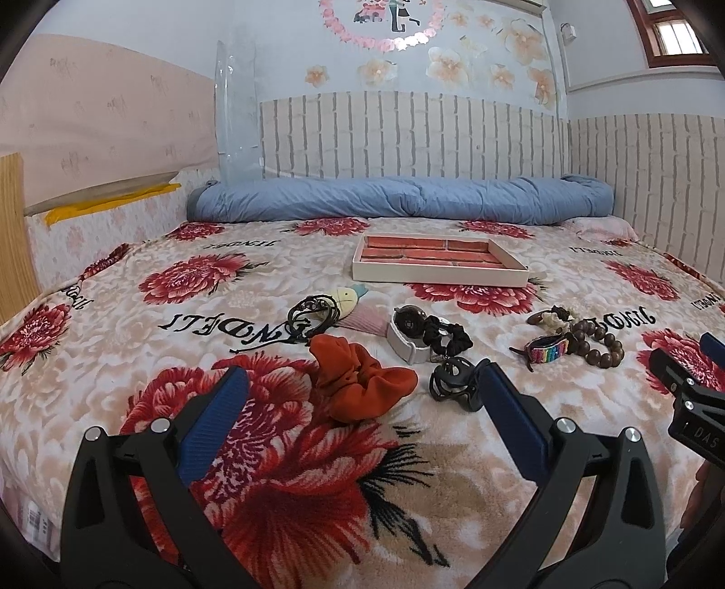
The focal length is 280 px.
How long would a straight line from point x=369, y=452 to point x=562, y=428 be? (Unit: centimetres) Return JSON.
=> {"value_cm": 15.5}
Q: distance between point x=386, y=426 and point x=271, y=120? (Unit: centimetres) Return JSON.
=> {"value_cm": 156.7}
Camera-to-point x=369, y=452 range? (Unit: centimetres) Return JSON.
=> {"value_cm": 18.2}
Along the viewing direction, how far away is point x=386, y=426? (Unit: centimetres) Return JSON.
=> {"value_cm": 20.9}
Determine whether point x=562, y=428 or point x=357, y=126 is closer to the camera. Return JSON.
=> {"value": "point x=562, y=428"}
